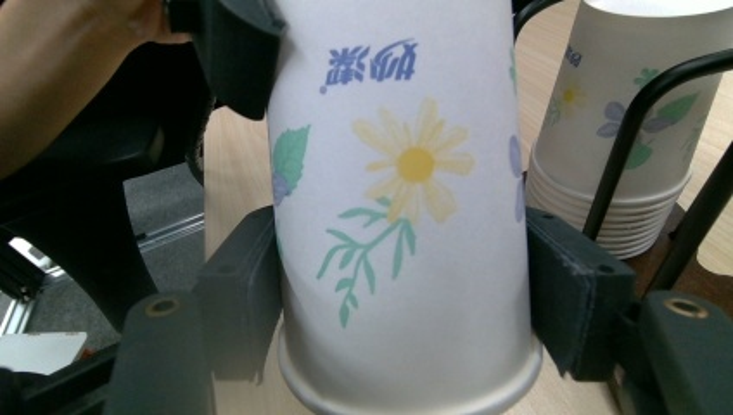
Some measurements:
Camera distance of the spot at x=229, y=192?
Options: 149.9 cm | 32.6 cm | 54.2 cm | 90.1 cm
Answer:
32.6 cm
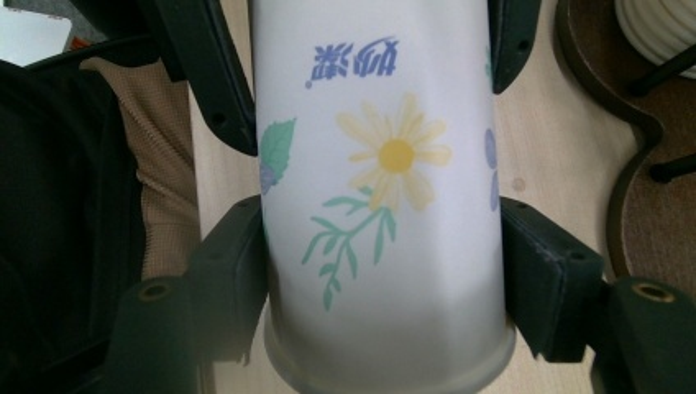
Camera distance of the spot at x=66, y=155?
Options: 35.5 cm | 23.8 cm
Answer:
23.8 cm
